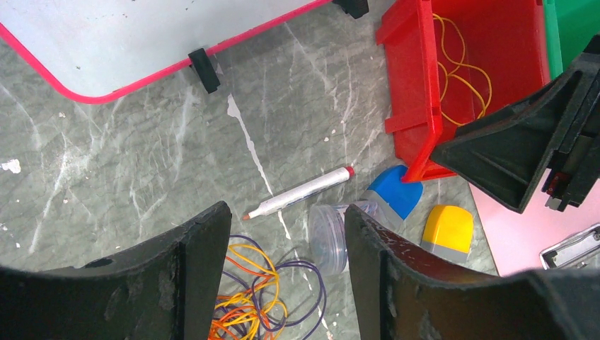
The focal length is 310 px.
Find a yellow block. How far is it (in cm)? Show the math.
Location: (448, 227)
Opposite edges: (427, 220), (472, 233)
Size in the image = sqrt((472 - 427)**2 + (233 - 220)**2) = 47 px
Physical size ~ 4.5 cm
Distance from the camera = focal length * physical size / size in the image = 310 * 4.5 / 47 = 29.7 cm
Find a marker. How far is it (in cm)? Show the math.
Location: (340, 175)
Opposite edges: (242, 218), (353, 169)
Size in the image = sqrt((353 - 242)**2 + (218 - 169)**2) = 121 px
Physical size ~ 11.2 cm
Distance from the camera = focal length * physical size / size in the image = 310 * 11.2 / 121 = 28.7 cm
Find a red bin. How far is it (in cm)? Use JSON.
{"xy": [501, 24], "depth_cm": 28.9}
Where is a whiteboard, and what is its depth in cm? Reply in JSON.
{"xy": [100, 45], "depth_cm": 20.6}
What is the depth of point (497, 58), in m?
0.297
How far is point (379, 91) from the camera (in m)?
0.310
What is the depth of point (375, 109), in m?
0.309
